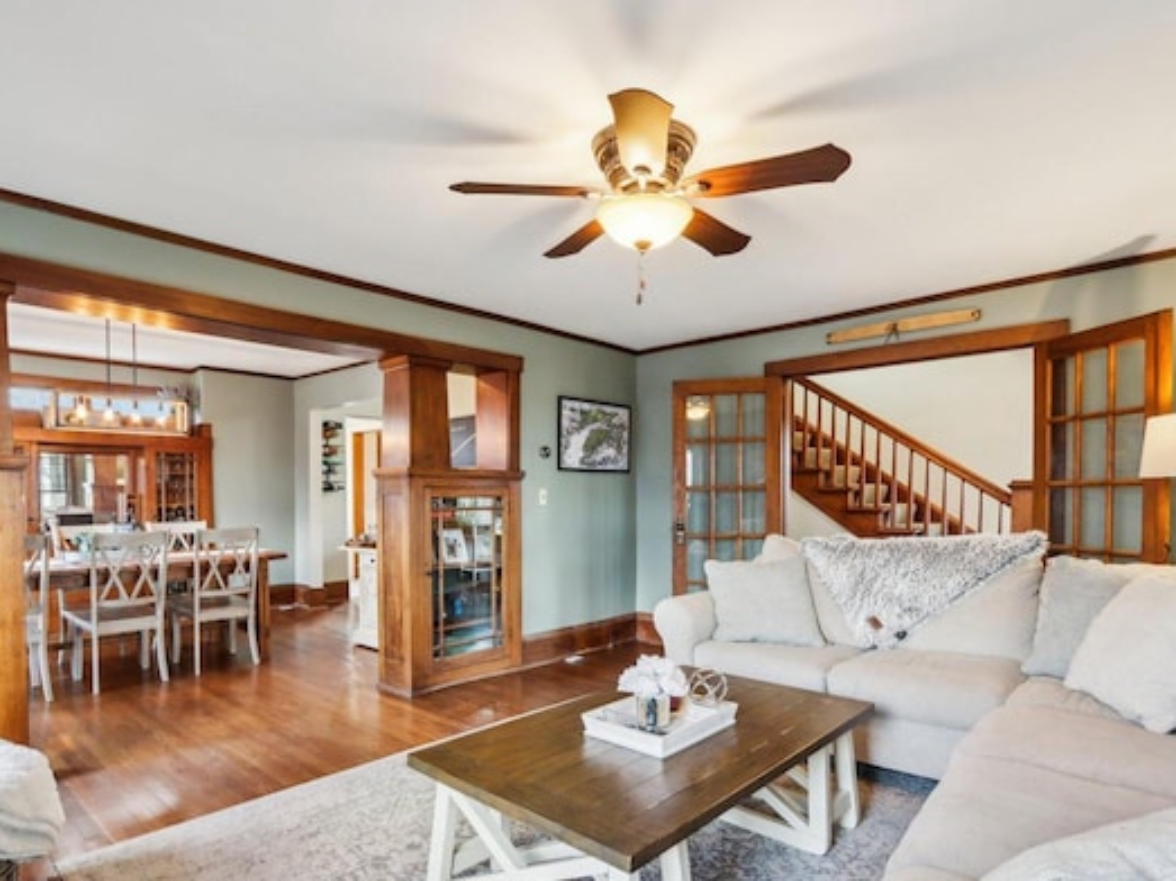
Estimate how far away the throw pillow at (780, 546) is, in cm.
382.7
